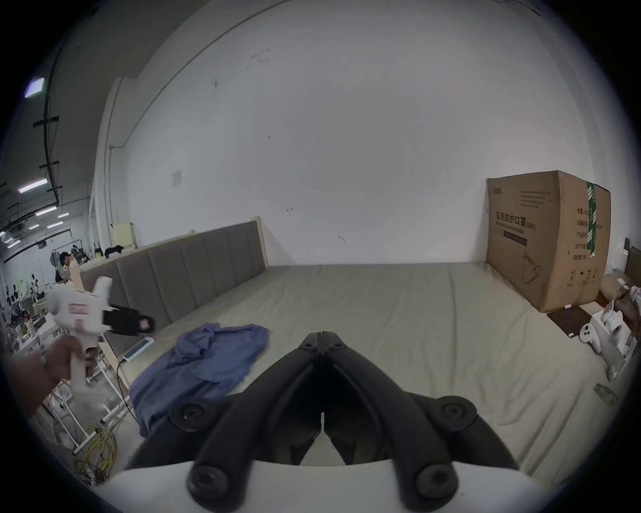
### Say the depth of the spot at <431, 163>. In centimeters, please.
85.9

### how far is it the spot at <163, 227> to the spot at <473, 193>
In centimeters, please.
309.6

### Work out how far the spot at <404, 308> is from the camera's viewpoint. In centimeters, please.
61.3

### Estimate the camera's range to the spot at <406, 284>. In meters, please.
0.792

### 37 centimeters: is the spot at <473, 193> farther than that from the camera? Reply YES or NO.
YES.

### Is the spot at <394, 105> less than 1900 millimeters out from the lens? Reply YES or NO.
YES.

